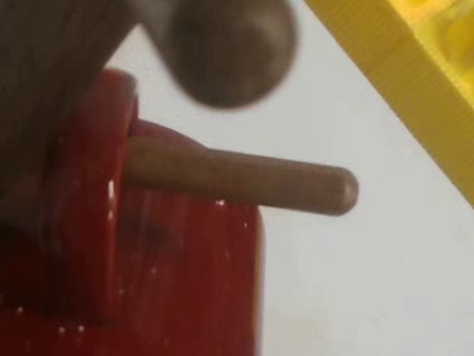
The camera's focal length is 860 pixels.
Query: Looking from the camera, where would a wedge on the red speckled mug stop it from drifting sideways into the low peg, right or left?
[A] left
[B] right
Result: B
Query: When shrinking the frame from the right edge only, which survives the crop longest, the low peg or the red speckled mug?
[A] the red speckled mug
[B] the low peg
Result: A
